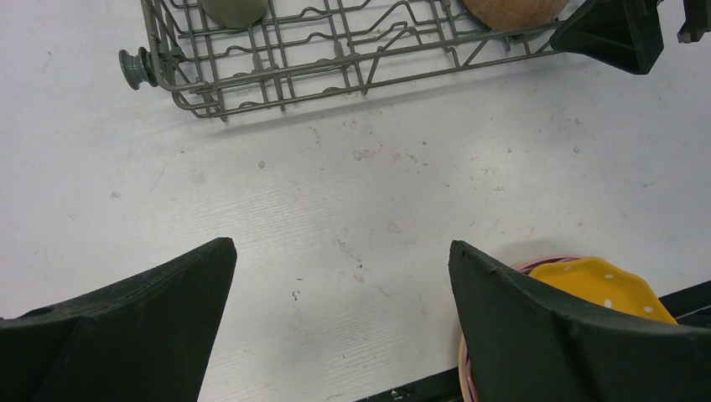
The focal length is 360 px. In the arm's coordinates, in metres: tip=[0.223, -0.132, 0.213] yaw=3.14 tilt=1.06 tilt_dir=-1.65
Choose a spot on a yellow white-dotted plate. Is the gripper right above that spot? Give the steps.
Yellow white-dotted plate: at (586, 276)
Where the gripper would land: (321, 259)
Error right in the image ≈ 0.233 m
Error up in the image ≈ -0.015 m
Image right, in the arm's axes = (cos(yaw), sin(yaw)) = (cos(3.14), sin(3.14)) = (-1.000, 0.002)
Image up, in the arm's axes = (-sin(yaw), cos(yaw)) = (-0.002, -1.000)
Move = error right * image right + error up * image up = 0.233 * (-1.000, 0.002) + (-0.015) * (-0.002, -1.000) = (-0.233, 0.015) m
Goal = tip + move = (0.223, -0.132) + (-0.233, 0.015) = (-0.010, -0.117) m
Length of the move = sqrt((-0.233)^2 + 0.015^2) = 0.233 m
Lined up (within 0.02 m)? 0.233 >= 0.02, so no
